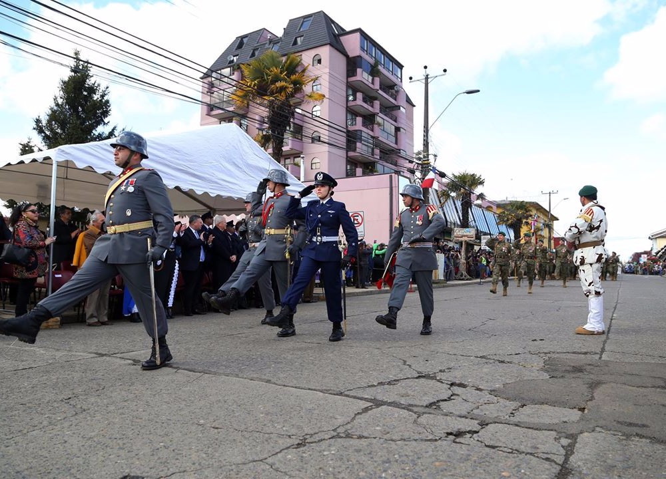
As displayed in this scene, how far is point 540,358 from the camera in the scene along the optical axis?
5.39 m

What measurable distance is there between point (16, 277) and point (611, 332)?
8444 millimetres

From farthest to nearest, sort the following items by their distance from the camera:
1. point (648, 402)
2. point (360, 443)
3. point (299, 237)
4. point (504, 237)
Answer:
point (504, 237)
point (299, 237)
point (648, 402)
point (360, 443)

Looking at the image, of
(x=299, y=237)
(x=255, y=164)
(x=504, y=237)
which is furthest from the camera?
(x=504, y=237)

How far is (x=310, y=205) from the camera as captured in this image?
6805 mm

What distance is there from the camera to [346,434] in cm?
304

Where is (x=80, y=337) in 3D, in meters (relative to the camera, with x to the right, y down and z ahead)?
(-3.18, 1.24, 6.77)

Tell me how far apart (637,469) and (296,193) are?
11134 mm

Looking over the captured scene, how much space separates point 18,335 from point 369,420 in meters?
2.90

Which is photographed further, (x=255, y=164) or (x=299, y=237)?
(x=255, y=164)

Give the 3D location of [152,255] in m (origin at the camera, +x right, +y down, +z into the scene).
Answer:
(-1.53, 0.14, 4.57)

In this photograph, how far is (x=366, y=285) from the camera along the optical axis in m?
19.7

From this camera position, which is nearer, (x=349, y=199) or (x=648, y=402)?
(x=648, y=402)

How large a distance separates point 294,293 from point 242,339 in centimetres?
87

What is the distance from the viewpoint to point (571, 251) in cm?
2870

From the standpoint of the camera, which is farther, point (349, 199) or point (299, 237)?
point (349, 199)

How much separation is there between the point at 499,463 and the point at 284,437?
3.77 feet

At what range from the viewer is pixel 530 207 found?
7775cm

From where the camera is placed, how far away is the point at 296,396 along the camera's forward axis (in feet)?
12.6

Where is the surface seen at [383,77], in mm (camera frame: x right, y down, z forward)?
(4992, -15888, 52594)

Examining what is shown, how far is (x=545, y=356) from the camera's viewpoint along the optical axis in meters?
5.46

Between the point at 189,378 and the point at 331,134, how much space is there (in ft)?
146

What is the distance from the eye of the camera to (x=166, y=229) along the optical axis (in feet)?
15.4
